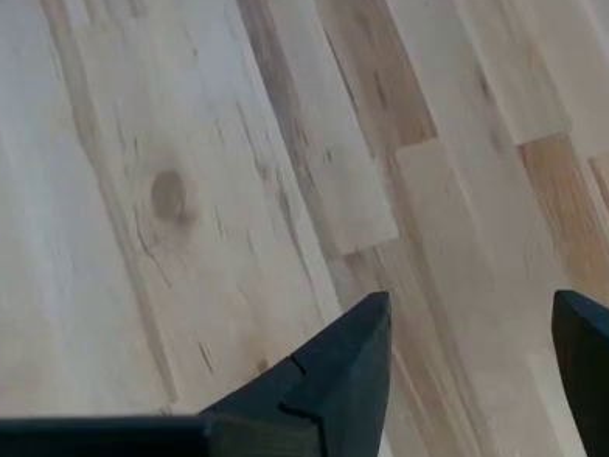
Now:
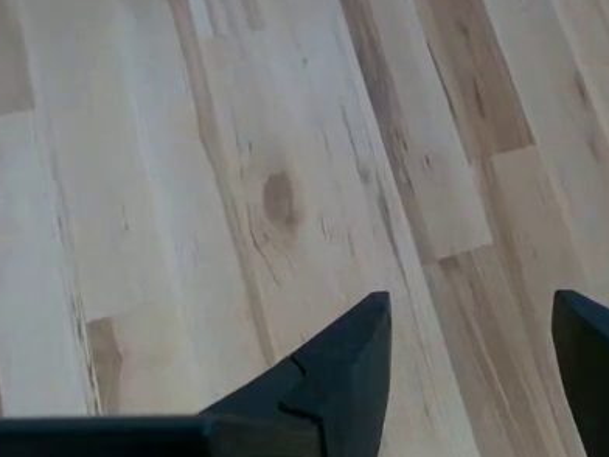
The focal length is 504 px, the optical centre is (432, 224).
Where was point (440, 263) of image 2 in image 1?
[345, 259]
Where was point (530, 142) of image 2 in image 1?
[433, 135]
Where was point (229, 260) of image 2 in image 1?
[113, 265]
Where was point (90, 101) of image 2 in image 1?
out of view
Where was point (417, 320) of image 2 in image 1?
[322, 319]
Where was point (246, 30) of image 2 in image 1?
[128, 18]
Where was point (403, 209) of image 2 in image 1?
[305, 205]
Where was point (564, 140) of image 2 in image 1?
[467, 133]
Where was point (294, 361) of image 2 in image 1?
on the gripper
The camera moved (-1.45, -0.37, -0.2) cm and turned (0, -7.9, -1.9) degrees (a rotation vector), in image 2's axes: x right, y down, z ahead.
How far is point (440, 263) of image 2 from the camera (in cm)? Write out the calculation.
Match in image 1: (345, 259)
Lens distortion: small
Without the rotation = (345, 259) rotated by (0, 7.9, 1.9) degrees = (414, 257)
Shift in x = 414 - 440 = -26 px
Pixels from centre = 414 - 432 = -18 px
Depth = (focal length * move right - pixels from centre * move ahead) / shift = (504 * (-1.45) - (-18) * (-0.2)) / (-26) = (-730.8 - 3.6) / (-26) = -734.4 / (-26) = 28.2 cm
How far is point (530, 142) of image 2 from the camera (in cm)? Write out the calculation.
Match in image 1: (433, 135)
Lens distortion: small
Without the rotation = (433, 135) rotated by (0, 7.9, 1.9) degrees = (506, 135)
Shift in x = 506 - 530 = -24 px
Pixels from centre = 506 - 432 = 74 px
Depth = (focal length * move right - pixels from centre * move ahead) / shift = (504 * (-1.45) - 74 * (-0.2)) / (-24) = (-730.8 - (-14.8)) / (-24) = -716 / (-24) = 29.8 cm
